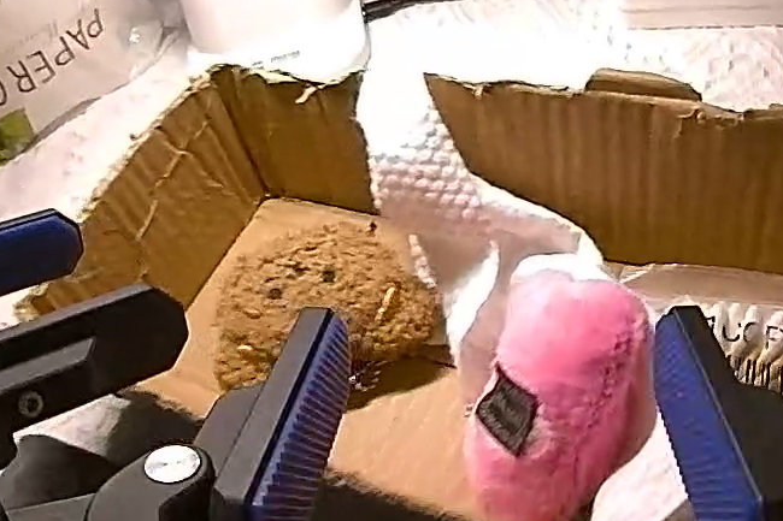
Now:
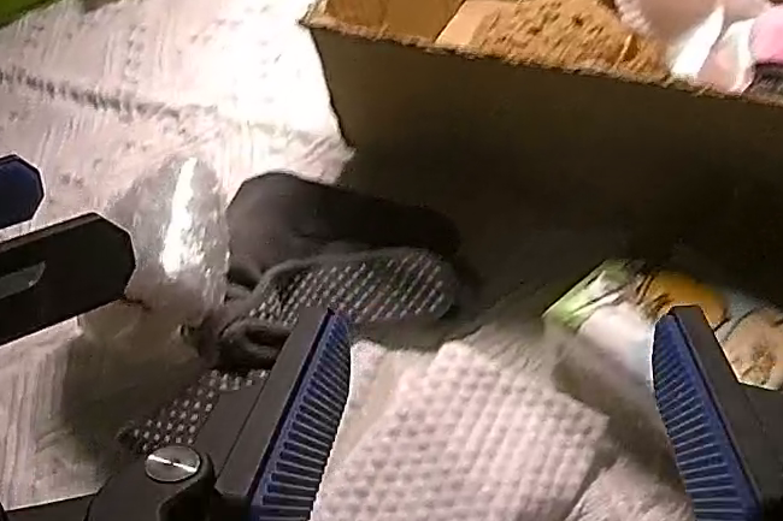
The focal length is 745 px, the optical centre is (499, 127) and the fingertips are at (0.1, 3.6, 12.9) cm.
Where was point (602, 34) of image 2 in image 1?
[356, 291]
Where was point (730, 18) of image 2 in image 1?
[515, 257]
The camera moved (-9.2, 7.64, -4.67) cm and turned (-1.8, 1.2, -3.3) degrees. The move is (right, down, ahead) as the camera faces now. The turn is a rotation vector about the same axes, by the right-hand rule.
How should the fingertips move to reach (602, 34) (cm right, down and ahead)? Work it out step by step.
Match in image 1: (356, 291)
Lens distortion: small
Corrected for the turn = (356, 291) rotated by (1.8, -1.2, 3.3) degrees = (332, 258)
Parallax in x = 332 - 602 = -270 px
Pixels from centre = 332 - 499 = -167 px
Depth = (focal length * move right - pixels from centre * move ahead) / parallax = (745 * (-9.2) - (-167) * (-4.67)) / (-270) = (-6854 - 779.89) / (-270) = -7633.89 / (-270) = 28.3 cm
Right of the camera = (x - centre x) * depth / focal length = (602 - 499) * 28.3 / 745 = 3.9 cm
Down from the camera = (y - centre y) * depth / focal length = (34 - 127) * 28.3 / 745 = -3.5 cm
From the fingertips = (right, down, depth) - fingertips = (3.9, -3.5, 28.3) - (0.1, 3.6, 12.9) = (3.8, -7.1, 15.4) cm
Would the fingertips close on that exact spot? no
